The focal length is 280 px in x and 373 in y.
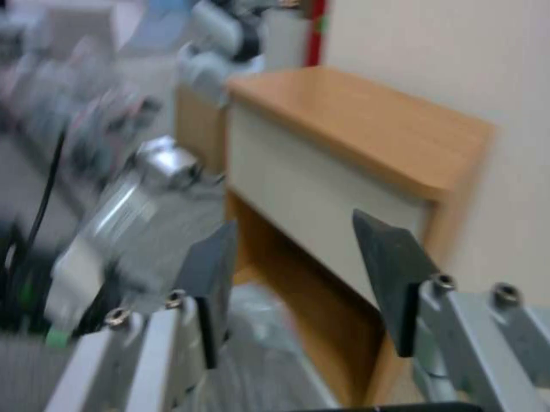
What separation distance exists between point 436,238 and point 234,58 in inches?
61.05

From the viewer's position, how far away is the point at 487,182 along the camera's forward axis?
22.47 inches

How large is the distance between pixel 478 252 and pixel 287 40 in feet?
2.75

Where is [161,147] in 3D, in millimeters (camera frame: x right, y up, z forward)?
(-506, 198, 1231)

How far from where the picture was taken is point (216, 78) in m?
1.65

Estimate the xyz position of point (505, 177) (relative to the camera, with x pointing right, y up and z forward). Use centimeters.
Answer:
(44.9, 4.4, 54.9)

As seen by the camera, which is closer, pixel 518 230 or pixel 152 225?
pixel 518 230

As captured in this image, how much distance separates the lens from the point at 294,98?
0.48m

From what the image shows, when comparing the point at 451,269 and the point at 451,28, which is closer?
the point at 451,28

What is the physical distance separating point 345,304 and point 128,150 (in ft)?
3.63

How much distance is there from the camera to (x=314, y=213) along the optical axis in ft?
1.47

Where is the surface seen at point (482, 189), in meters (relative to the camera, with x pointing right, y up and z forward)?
(0.428, 0.028, 0.580)

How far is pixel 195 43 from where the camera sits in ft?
5.58

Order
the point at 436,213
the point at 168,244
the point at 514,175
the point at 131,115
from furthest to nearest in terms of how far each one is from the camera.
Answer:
the point at 131,115 > the point at 168,244 > the point at 514,175 > the point at 436,213

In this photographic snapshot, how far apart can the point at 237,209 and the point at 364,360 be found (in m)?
0.37

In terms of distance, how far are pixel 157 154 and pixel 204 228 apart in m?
0.41

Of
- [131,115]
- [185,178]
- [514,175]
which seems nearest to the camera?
[514,175]

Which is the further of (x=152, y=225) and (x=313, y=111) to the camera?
(x=152, y=225)

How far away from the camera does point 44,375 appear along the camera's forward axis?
572 mm

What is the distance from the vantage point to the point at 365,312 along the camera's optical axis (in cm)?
68.3

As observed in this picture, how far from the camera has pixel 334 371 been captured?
0.57 metres

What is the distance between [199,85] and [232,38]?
298mm

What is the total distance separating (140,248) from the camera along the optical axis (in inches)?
33.61
